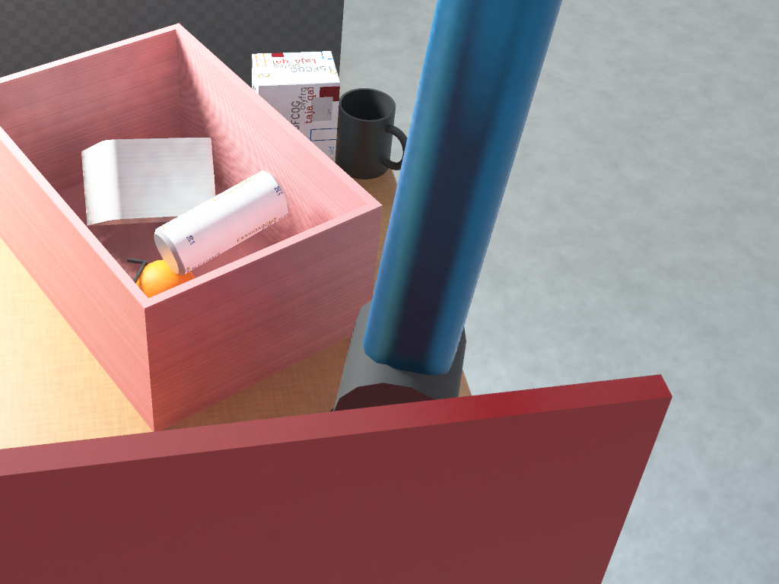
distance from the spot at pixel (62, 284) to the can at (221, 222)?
From the spot at pixel (62, 284) to the can at (221, 222) it is 0.17 metres.
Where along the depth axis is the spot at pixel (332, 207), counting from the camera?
The spot at pixel (332, 207) appears at a camera distance of 1.21 metres.
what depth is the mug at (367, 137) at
The distance from the camera to the mug at (367, 137) is 1.40 metres.
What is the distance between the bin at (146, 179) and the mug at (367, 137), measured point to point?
The direct distance between the bin at (146, 179) and the mug at (367, 137) works out to 0.30 metres.
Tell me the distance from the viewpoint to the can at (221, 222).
From the viewpoint of this photo, the can at (221, 222) is 1.18 metres away.
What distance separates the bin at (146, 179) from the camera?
The photo places the bin at (146, 179) at a depth of 1.22 metres.
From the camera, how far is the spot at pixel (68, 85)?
The spot at pixel (68, 85) has a depth from the camera of 1.30 metres.
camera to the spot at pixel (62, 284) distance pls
The camera is separated from the spot at pixel (62, 284) by 1.19 metres.
